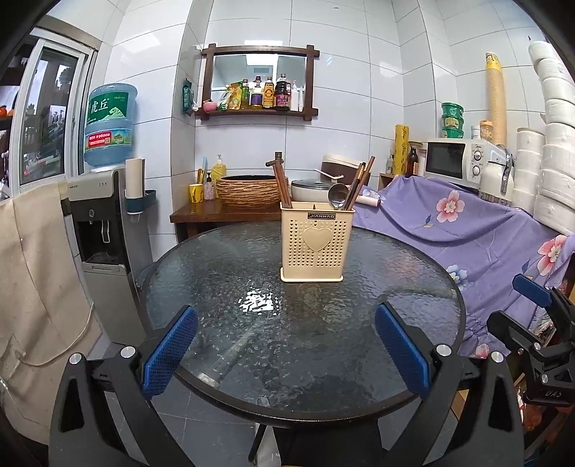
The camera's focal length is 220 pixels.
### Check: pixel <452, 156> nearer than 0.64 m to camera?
Nope

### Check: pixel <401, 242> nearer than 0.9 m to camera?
Yep

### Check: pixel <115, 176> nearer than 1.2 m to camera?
Yep

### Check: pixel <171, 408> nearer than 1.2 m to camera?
Yep

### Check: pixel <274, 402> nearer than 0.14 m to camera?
Nope

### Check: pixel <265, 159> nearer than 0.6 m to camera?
Nope

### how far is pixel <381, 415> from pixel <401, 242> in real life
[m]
0.63

